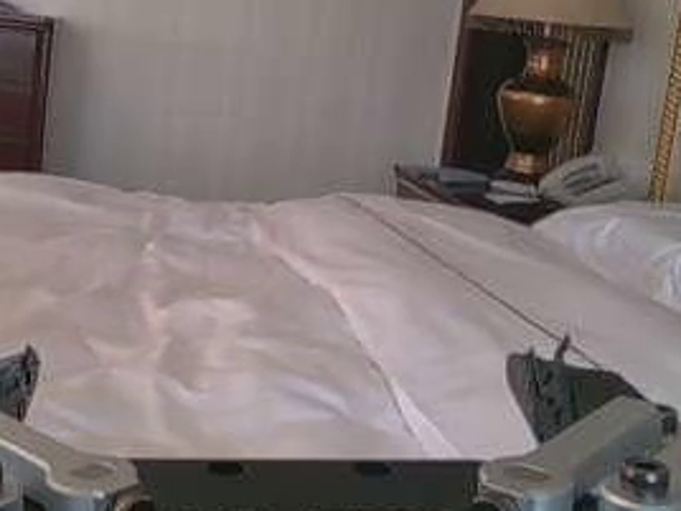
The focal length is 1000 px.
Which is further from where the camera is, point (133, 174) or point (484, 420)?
point (133, 174)

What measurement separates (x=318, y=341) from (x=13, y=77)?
7.968 ft

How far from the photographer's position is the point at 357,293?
1.232 meters

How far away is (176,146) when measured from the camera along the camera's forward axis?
3830 mm

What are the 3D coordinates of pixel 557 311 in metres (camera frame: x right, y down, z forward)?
(0.241, 0.060, 1.167)

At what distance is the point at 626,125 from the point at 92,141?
199.0cm

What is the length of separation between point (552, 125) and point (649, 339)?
1694 millimetres

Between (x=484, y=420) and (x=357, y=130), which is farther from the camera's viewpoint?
(x=357, y=130)

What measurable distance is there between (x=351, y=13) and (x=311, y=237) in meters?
2.488

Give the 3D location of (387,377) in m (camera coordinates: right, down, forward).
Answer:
(0.043, 0.118, 1.009)

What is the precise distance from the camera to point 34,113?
3.210 m

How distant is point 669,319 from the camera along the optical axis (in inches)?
47.14

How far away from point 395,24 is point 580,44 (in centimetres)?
121.1

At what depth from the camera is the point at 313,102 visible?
12.862ft

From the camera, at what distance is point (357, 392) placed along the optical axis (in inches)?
38.18

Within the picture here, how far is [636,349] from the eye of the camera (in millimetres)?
1060

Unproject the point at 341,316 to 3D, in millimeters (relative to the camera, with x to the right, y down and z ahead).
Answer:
(-1, 69, 1191)

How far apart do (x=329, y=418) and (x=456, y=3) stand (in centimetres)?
328.4

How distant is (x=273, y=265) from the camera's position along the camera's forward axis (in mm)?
1477

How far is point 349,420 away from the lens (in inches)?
36.31

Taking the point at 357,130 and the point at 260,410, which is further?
the point at 357,130
